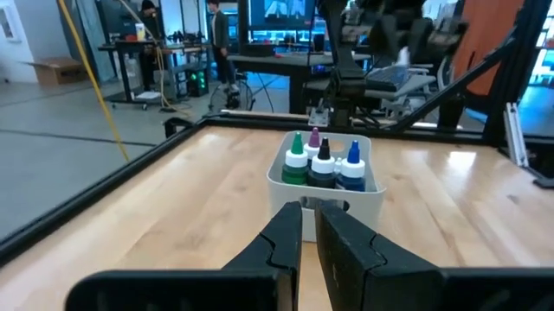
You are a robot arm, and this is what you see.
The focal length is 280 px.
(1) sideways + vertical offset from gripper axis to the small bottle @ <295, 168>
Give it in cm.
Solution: 0.9 cm to the right and 7.4 cm down
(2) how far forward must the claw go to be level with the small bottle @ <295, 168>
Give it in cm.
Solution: 22.6 cm
